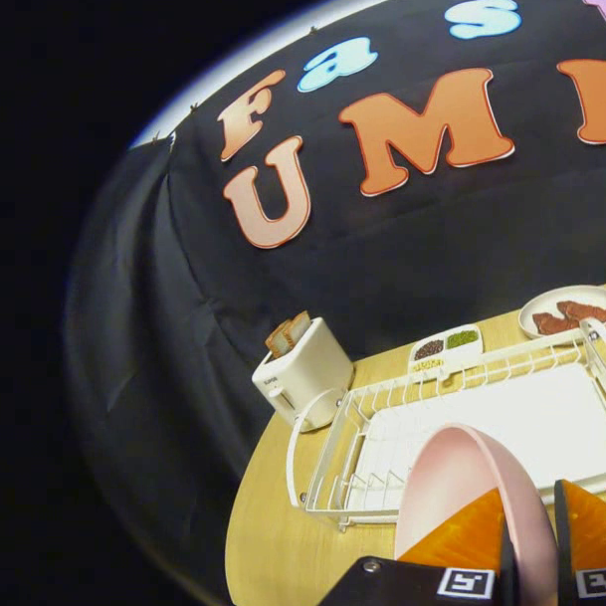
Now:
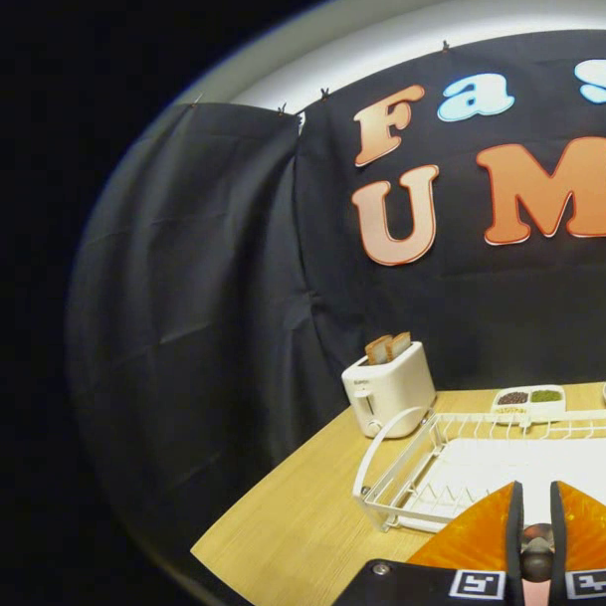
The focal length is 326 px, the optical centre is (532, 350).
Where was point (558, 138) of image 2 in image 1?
[426, 78]
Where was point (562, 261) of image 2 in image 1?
[448, 195]
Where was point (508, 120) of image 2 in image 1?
[371, 75]
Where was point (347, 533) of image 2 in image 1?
[316, 536]
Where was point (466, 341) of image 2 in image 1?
[368, 302]
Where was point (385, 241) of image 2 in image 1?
[264, 224]
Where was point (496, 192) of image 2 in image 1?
[364, 144]
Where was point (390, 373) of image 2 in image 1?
[294, 362]
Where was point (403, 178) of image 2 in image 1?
[268, 158]
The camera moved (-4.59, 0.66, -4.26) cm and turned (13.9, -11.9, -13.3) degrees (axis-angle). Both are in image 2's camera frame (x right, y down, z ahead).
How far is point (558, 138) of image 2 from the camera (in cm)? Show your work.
Same point in image 1: (426, 78)
Lens distortion: too large to triangulate
Depth ≈ 61.6 cm
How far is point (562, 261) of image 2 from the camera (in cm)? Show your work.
Same point in image 1: (448, 195)
Lens distortion: too large to triangulate
Depth ≈ 72.5 cm
